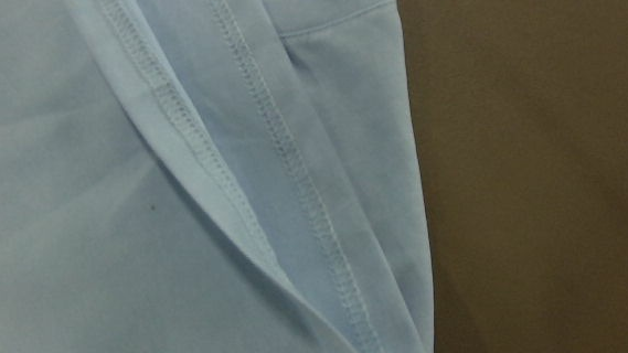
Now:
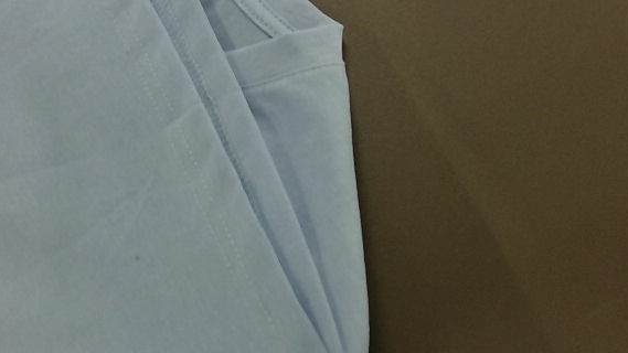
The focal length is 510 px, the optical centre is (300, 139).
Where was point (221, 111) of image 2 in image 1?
[257, 63]
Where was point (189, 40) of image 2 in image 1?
out of view
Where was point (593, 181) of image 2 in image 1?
out of view
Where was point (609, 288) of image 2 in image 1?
out of view
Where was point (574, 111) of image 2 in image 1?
out of view
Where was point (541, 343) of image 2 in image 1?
out of view
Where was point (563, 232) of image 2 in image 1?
out of view
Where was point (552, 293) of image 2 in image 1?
out of view
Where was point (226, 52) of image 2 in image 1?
out of view
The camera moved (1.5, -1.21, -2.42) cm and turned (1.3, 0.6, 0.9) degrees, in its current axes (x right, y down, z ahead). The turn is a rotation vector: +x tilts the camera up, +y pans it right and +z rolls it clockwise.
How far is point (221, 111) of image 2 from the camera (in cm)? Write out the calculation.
In image 1: (257, 63)
Lens distortion: small
Corrected for the turn = (257, 63) rotated by (-1.3, -0.6, -0.9) degrees = (251, 75)
Shift in y = 75 - 111 = -36 px
Pixels from centre = 75 - 139 = -64 px
Depth = (focal length * move down - pixels from centre * move ahead) / shift = (510 * (-1.21) - (-64) * (-2.42)) / (-36) = (-617.1 - 154.88) / (-36) = -771.98 / (-36) = 21.4 cm
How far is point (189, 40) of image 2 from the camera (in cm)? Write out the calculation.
In image 1: out of view, so can't triangulate
Depth ~ 22.4 cm
